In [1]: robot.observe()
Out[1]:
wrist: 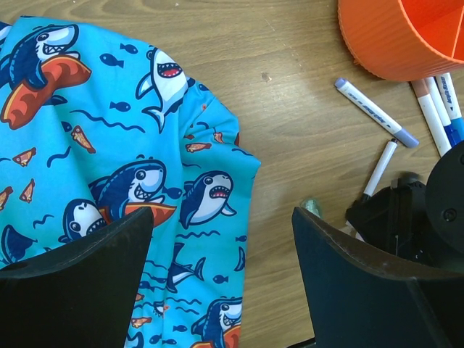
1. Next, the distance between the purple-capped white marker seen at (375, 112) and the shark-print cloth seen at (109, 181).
280 mm
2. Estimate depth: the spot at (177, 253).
265 mm
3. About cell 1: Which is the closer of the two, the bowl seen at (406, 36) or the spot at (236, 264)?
the bowl seen at (406, 36)
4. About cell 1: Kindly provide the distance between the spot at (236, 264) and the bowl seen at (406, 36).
253 mm
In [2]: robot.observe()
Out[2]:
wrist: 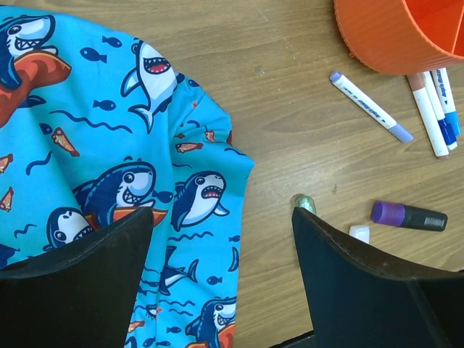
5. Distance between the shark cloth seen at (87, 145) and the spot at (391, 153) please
316 mm
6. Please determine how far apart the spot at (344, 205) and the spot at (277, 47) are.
187 mm
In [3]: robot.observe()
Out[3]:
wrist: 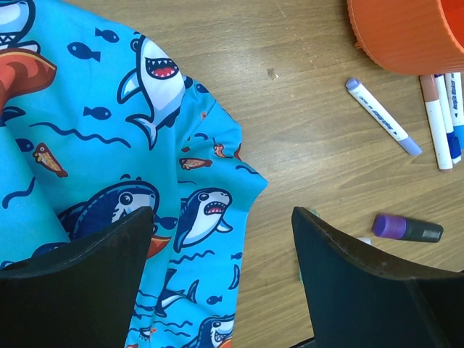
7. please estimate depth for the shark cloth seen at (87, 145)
183 mm
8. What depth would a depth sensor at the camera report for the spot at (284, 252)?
297 mm
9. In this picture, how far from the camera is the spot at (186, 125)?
199 mm
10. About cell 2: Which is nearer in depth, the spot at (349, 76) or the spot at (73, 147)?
the spot at (73, 147)
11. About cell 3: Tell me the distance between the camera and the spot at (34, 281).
63 mm
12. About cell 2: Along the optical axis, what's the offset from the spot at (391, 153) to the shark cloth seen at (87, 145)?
-115 mm
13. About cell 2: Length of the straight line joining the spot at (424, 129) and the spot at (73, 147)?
371 mm
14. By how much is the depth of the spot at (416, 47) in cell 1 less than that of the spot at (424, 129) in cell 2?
109 mm
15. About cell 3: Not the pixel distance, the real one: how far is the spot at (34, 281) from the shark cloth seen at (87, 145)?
138 mm
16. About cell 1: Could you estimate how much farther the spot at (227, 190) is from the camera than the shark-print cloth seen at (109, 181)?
51 mm
